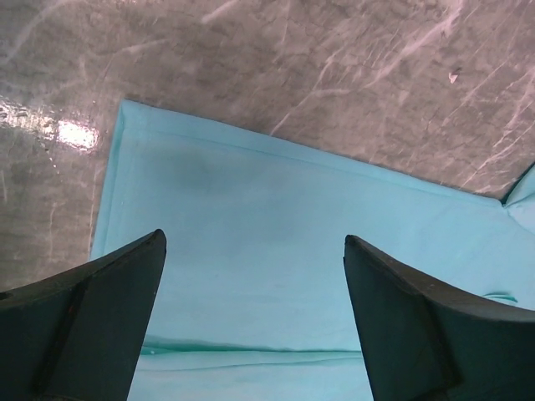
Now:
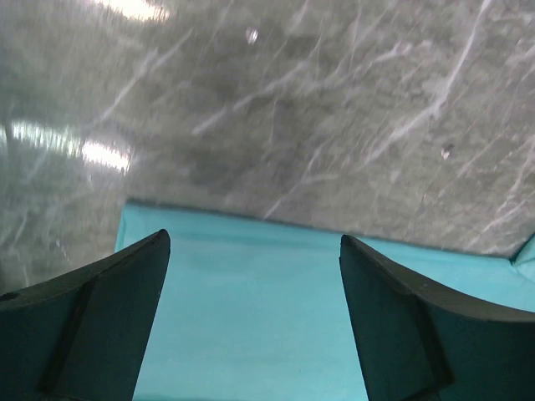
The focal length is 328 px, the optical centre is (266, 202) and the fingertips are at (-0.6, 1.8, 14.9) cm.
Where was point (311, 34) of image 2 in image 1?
out of view
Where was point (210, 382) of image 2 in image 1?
[209, 323]
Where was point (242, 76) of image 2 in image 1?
out of view
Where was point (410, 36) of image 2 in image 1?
out of view
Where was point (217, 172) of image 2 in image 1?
[225, 73]
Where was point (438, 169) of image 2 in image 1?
[444, 94]
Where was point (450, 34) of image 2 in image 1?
out of view
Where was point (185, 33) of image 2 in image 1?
out of view
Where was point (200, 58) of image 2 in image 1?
out of view
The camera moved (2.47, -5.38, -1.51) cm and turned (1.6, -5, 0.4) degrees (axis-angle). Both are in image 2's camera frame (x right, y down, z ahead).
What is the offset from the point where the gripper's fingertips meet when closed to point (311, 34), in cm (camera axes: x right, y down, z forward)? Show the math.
Match in image 1: out of view, so can't triangulate
Depth ≈ 19.6 cm
Right of the camera = (x − centre x) × depth / focal length = (311 − 266) × 19.6 / 328 = 2.7 cm
Down from the camera = (y − centre y) × depth / focal length = (34 − 202) × 19.6 / 328 = -10.0 cm
From the fingertips = (right, down, depth) − fingertips = (2.7, -10.0, 19.6) − (-0.6, 1.8, 14.9) = (3.3, -11.8, 4.7) cm
Is that point where the fingertips would close? no
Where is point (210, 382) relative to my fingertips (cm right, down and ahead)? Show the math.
Match in image 1: (209, 323)
Lens distortion: small
Without the rotation = (209, 323) rotated by (-1.6, 5, -0.4) degrees = (239, 332)
Disparity in y = 332 − 382 = -50 px
Pixels from centre = 332 − 202 = 130 px
Depth = (focal length × move down − pixels from centre × move ahead) / disparity = (328 × (-5.38) − 130 × (-1.51)) / (-50) = (-1764.64 − (-196.3)) / (-50) = -1568.34 / (-50) = 31.4 cm
Right of the camera ≈ -5.4 cm
Down from the camera ≈ 17.4 cm
From the fingertips = (right, down, depth) − fingertips = (-5.4, 17.4, 31.4) − (-0.6, 1.8, 14.9) = (-4.8, 15.6, 16.5) cm
Is that point where the fingertips would close? no
